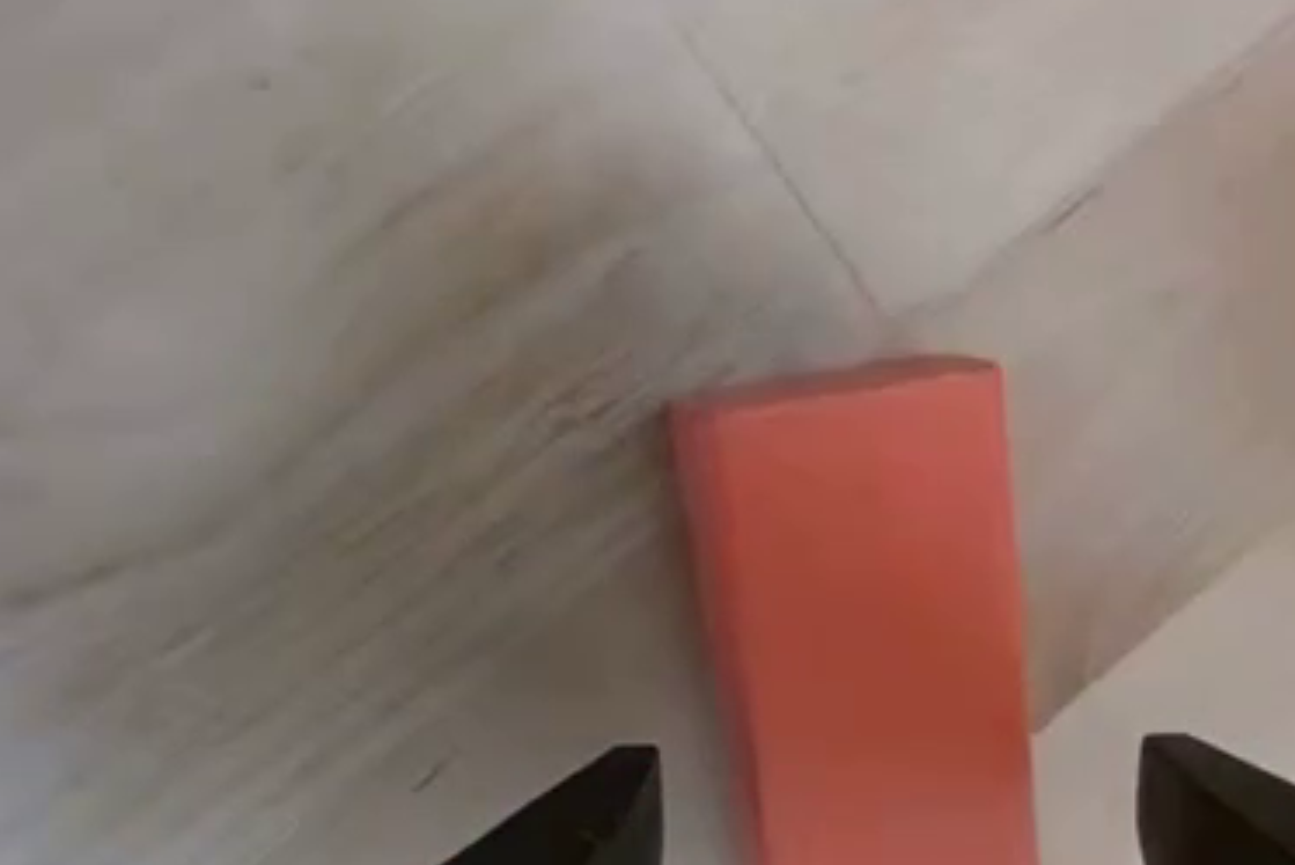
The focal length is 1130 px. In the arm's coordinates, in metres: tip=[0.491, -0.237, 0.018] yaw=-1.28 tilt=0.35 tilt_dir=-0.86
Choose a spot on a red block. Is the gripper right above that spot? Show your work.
Red block: pixel (859, 668)
Spot straight below the gripper: (883, 779)
Offset right in the image ≈ -0.004 m
Offset up in the image ≈ 0.013 m
Image right, in the arm's axes = (cos(yaw), sin(yaw)) = (cos(-1.28), sin(-1.28)) = (0.287, -0.958)
Image up, in the arm's axes = (-sin(yaw), cos(yaw)) = (0.958, 0.287)
Move = offset right × image right + offset up × image up = -0.004 × (0.287, -0.958) + 0.013 × (0.958, 0.287) = (0.011, 0.008) m
Target = tip + move = (0.491, -0.237) + (0.011, 0.008) = (0.502, -0.229) m
Length of the move = √(0.011² + 0.008²) = 0.014 m
Lined up (within 0.02 m)? 0.014 < 0.02, so yes
